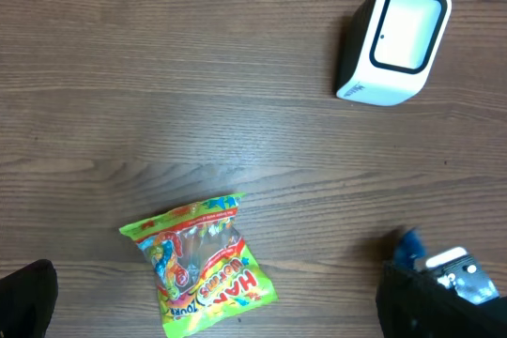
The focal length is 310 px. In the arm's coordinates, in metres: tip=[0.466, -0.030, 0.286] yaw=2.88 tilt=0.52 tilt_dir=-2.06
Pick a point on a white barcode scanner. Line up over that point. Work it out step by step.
White barcode scanner: at (397, 26)
Spot straight below the gripper: (183, 210)
Offset right in the picture ≈ 0.233 m
Offset up in the picture ≈ 0.207 m
Picture right, in the arm's axes = (cos(yaw), sin(yaw)) = (cos(2.88), sin(2.88)) = (-0.966, 0.259)
Picture up, in the arm's axes = (-sin(yaw), cos(yaw)) = (-0.259, -0.966)
Move = offset right · picture right + offset up · picture up = 0.233 · (-0.966, 0.259) + 0.207 · (-0.259, -0.966) = (-0.279, -0.140) m
Target = tip + move = (0.466, -0.030) + (-0.279, -0.140) = (0.187, -0.170) m
Length of the move = √((-0.279)² + (-0.140)²) = 0.312 m
Lined up to begin with (within 0.02 m)? 0.312 ≥ 0.02, so no
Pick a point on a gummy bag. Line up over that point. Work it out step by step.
Gummy bag: at (214, 285)
Spot straight below the gripper: (183, 210)
Offset right in the picture ≈ 0.038 m
Offset up in the picture ≈ -0.088 m
Picture right, in the arm's axes = (cos(yaw), sin(yaw)) = (cos(2.88), sin(2.88)) = (-0.966, 0.259)
Picture up, in the arm's axes = (-sin(yaw), cos(yaw)) = (-0.259, -0.966)
Move = offset right · picture right + offset up · picture up = 0.038 · (-0.966, 0.259) + (-0.088) · (-0.259, -0.966) = (-0.014, 0.095) m
Target = tip + move = (0.466, -0.030) + (-0.014, 0.095) = (0.452, 0.065) m
Length of the move = √((-0.014)² + 0.095²) = 0.096 m
Lined up to begin with (within 0.02 m)? 0.096 ≥ 0.02, so no
